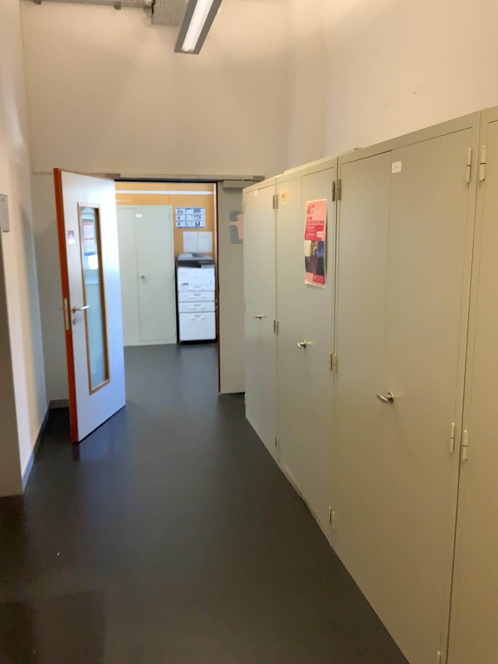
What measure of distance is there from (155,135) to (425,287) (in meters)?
3.80

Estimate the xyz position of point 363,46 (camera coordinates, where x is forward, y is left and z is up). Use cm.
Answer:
(394, -82, 198)

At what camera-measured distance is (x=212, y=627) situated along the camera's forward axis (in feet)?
7.29

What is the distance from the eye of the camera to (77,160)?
4719 mm

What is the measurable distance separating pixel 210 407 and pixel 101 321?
1222 mm

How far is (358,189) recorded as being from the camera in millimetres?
2283

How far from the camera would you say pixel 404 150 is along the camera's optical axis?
1.88 metres

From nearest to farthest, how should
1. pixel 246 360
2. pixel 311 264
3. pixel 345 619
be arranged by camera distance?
pixel 345 619 → pixel 311 264 → pixel 246 360

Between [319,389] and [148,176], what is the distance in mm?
2812

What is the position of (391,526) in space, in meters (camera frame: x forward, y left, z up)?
(2.13, -0.55, -0.77)

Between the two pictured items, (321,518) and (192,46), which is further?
(192,46)

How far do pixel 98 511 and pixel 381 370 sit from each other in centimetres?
189

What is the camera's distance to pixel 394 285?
2027 mm

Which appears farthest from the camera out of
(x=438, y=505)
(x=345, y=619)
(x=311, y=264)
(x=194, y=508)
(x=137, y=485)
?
(x=137, y=485)

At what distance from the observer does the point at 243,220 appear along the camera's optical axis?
168 inches

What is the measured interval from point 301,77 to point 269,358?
8.41ft

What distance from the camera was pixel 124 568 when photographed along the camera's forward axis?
2619mm

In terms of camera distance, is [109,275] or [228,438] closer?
[228,438]

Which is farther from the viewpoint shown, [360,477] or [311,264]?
[311,264]

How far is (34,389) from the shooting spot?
150 inches

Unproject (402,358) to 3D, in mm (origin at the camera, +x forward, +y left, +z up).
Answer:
(1994, -554, -120)

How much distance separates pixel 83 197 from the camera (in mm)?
4195

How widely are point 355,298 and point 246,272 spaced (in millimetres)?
2065
